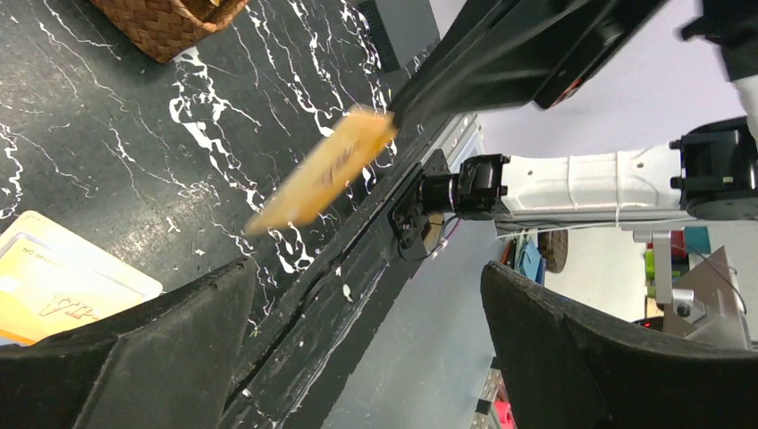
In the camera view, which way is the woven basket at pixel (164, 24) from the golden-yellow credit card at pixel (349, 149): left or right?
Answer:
Left.
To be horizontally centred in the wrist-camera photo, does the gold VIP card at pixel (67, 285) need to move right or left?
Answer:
Right.
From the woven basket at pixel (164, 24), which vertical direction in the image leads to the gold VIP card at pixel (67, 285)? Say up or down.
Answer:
Down.
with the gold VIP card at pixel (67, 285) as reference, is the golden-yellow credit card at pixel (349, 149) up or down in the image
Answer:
Up.
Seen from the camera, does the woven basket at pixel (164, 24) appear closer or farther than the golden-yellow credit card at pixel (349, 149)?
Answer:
Farther.
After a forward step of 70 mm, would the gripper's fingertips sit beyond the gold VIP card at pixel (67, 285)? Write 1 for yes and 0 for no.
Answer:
1
